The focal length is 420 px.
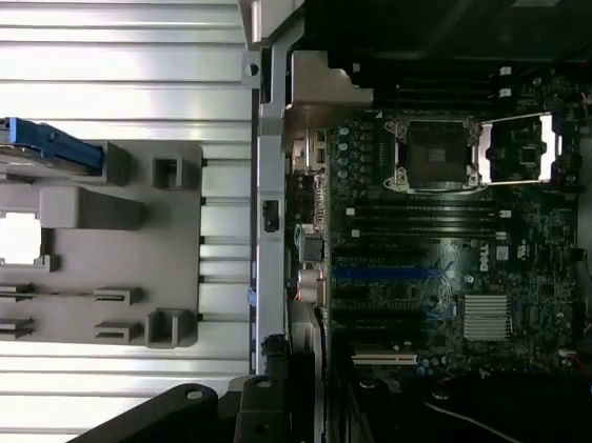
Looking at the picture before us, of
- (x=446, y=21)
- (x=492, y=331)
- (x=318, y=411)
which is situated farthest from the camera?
(x=492, y=331)

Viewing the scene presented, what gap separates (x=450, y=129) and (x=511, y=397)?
0.842 feet

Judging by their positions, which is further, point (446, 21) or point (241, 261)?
point (241, 261)

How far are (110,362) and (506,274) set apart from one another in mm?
409

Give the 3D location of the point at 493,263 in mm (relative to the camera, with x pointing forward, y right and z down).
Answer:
(410, 194, 42)

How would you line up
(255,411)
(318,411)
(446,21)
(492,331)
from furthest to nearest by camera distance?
1. (492,331)
2. (446,21)
3. (318,411)
4. (255,411)

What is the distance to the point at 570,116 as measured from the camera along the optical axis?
41.6cm

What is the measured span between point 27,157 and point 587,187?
0.508 meters

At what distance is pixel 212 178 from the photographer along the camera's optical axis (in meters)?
0.424

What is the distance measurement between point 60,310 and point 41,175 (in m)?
0.137

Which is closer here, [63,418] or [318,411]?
[318,411]

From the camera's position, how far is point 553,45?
0.378 m

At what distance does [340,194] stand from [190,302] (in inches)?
7.32

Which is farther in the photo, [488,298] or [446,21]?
[488,298]

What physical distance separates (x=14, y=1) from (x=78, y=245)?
265mm

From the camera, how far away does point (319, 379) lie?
0.439 ft

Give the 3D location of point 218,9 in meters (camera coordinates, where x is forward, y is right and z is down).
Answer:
(0.427, -0.080, -0.217)

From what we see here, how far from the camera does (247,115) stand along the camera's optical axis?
0.425 meters

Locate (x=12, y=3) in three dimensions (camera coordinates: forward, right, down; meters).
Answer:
(0.426, -0.296, -0.228)

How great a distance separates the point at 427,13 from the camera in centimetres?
32.7

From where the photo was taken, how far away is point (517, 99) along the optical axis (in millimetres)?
413

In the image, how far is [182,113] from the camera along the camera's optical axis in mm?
425

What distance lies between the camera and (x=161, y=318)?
399 mm
